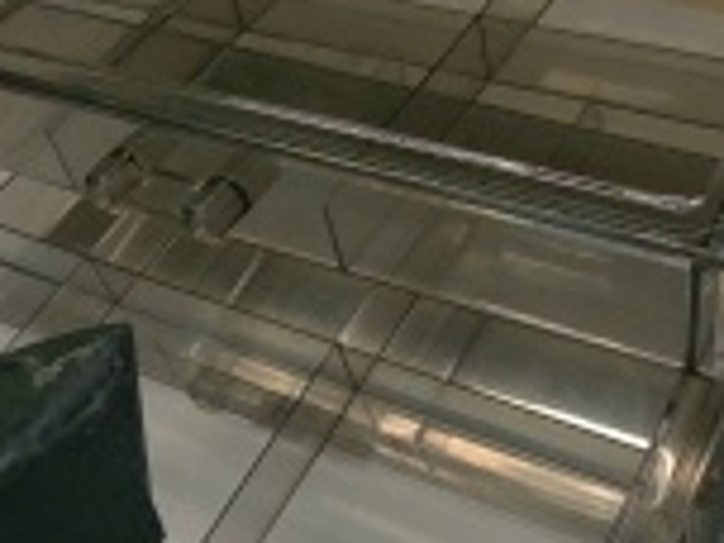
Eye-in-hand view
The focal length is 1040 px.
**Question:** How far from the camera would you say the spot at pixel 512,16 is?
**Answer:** approx. 24.5 cm

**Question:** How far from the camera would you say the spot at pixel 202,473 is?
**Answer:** approx. 27.1 cm

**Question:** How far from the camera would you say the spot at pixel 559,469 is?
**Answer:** approx. 21.7 cm

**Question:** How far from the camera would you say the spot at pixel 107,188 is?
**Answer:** approx. 21.9 cm

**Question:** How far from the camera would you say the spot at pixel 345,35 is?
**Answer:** approx. 26.7 cm

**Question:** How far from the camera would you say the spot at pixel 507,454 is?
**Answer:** approx. 22.4 cm

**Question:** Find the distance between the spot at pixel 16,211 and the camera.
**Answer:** approx. 26.5 cm

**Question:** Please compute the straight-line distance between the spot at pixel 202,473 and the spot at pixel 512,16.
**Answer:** approx. 13.8 cm

